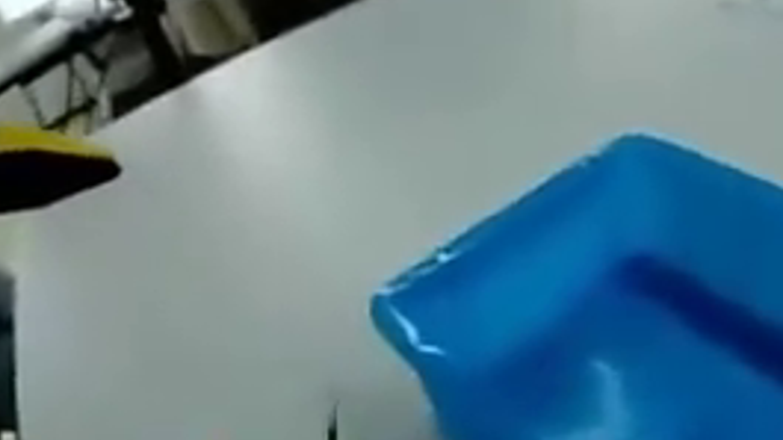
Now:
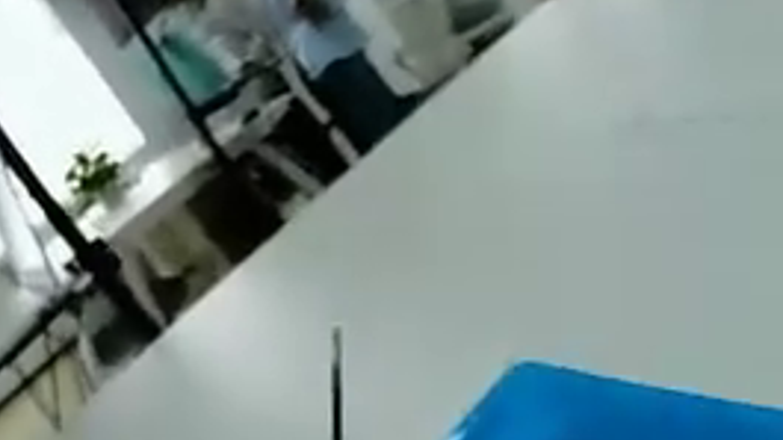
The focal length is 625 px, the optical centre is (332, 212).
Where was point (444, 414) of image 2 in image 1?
[507, 198]
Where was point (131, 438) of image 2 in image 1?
[136, 170]
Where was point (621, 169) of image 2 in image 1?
[731, 34]
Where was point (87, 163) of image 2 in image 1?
out of view
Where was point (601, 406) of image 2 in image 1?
[721, 205]
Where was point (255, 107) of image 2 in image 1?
out of view
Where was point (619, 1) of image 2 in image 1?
out of view
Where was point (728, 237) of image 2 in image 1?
out of view
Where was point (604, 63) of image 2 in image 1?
out of view
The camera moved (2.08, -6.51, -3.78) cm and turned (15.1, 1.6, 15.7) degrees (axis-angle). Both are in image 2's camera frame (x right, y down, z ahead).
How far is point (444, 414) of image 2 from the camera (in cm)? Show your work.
Same point in image 1: (507, 198)
Lens distortion: too large to triangulate
Depth by eye ≈ 33.7 cm
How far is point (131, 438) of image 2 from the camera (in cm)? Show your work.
Same point in image 1: (136, 170)
Lens distortion: too large to triangulate
Depth by eye ≈ 54.0 cm
